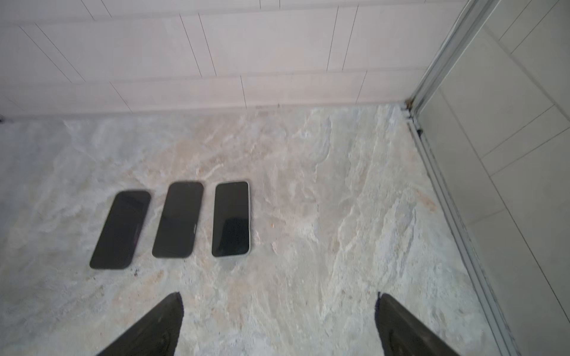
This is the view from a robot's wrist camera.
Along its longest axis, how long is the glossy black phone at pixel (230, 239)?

~0.142 m

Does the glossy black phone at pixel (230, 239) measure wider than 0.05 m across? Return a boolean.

true

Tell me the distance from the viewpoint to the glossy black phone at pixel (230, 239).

~0.382 m

